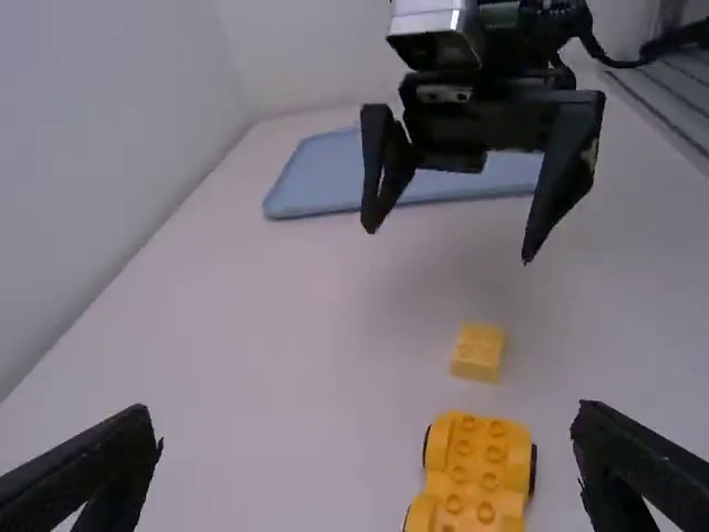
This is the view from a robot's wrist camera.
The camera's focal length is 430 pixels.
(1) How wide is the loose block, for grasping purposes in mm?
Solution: The physical width of the loose block comes out to 35 millimeters.
